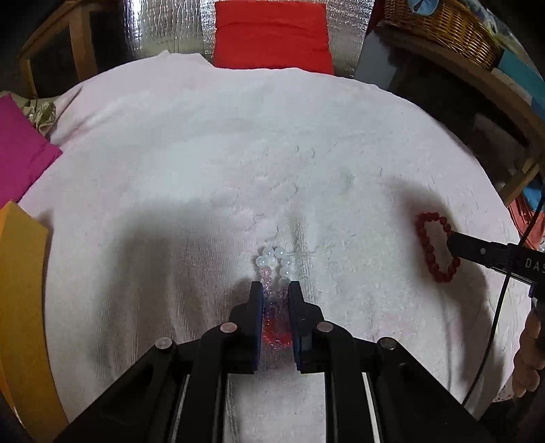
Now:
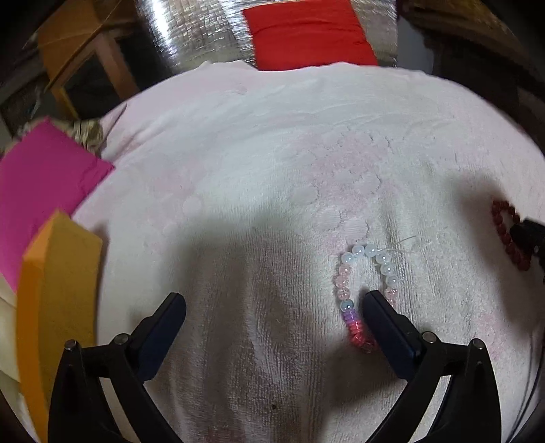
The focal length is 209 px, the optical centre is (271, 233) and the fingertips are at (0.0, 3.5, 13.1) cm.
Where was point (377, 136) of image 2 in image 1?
[304, 147]
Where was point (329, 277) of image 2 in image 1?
[239, 272]
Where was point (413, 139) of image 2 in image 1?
[338, 152]
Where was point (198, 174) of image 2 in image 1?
[136, 168]
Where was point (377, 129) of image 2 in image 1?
[306, 140]
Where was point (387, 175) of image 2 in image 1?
[304, 184]
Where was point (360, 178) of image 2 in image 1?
[278, 185]
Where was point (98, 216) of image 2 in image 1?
[44, 204]
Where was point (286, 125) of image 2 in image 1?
[223, 128]
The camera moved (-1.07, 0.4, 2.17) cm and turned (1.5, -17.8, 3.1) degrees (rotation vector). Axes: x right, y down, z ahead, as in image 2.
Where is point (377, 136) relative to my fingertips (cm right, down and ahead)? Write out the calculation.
In image 1: (304, 147)
Lens distortion: too large to triangulate
Estimated depth ≈ 17.0 cm
Right of the camera ≈ 10.5 cm
Down from the camera ≈ -9.5 cm
Offset = (right, down, depth) - fingertips = (10.5, -9.5, 17.0) - (0.0, 3.5, 13.1) = (10.5, -13.0, 3.9) cm
Between the fingers? no
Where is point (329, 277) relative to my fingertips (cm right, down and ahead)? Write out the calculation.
In image 1: (239, 272)
Lens distortion: too large to triangulate
Estimated depth ≈ 11.4 cm
Right of the camera ≈ 3.3 cm
Down from the camera ≈ 2.5 cm
Offset = (right, down, depth) - fingertips = (3.3, 2.5, 11.4) - (0.0, 3.5, 13.1) = (3.3, -1.0, -1.7) cm
Between the fingers? maybe
